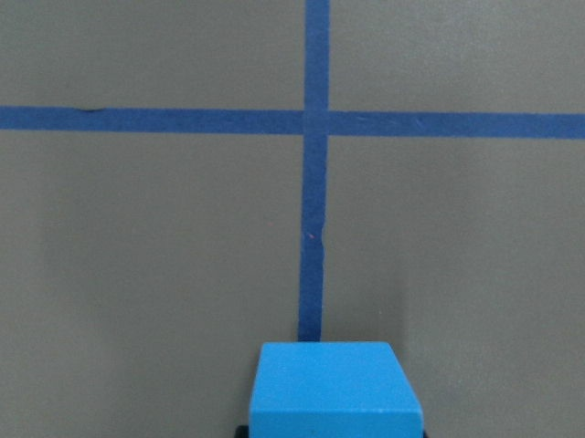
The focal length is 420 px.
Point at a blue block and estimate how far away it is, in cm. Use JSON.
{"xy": [317, 390], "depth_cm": 12.7}
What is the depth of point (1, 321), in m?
0.19
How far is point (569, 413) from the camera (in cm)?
17.3
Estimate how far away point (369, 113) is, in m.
0.17
